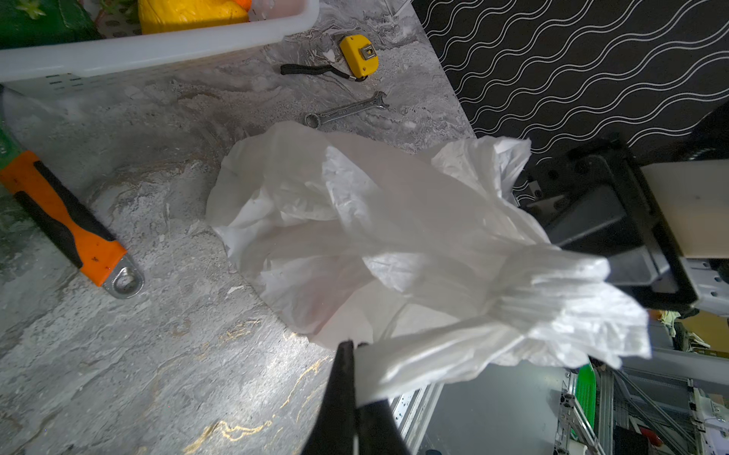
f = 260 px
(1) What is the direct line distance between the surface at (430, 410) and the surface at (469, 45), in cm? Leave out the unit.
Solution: 66.6
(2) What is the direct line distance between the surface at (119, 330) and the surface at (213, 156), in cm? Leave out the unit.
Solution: 16.3
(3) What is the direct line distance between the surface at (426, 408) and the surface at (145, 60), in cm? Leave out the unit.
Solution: 48.5
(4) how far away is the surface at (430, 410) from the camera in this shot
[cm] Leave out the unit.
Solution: 38.4
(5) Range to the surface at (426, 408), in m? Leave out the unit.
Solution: 0.380
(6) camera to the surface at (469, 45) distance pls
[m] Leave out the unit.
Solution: 0.565
